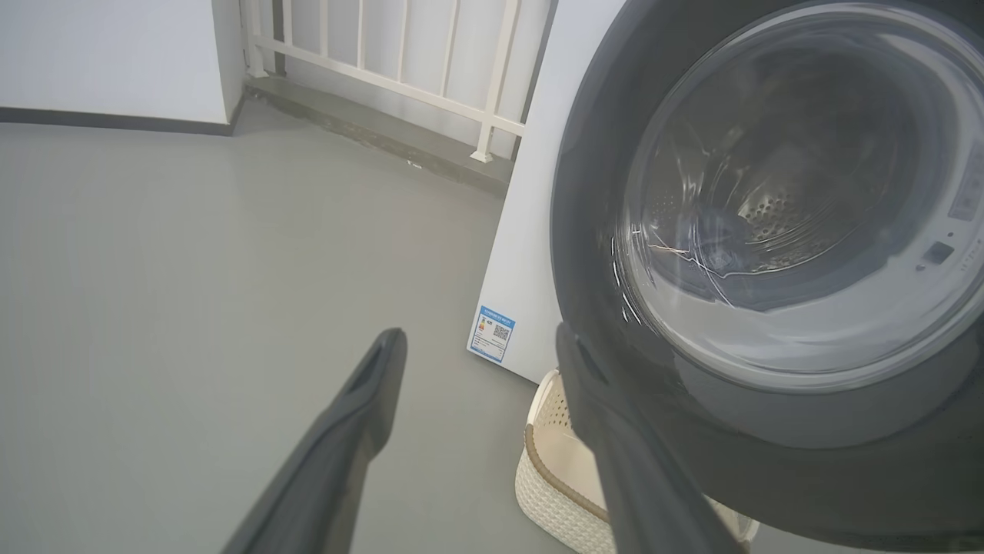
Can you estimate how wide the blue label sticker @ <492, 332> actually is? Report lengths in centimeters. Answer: Just about 6.6 cm.
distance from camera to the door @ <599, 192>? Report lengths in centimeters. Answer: That's 46.4 cm.
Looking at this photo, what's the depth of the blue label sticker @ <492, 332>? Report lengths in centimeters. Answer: It's roughly 66.5 cm from the lens.
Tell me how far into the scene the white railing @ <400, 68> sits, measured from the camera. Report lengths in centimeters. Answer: It's 121.5 cm away.
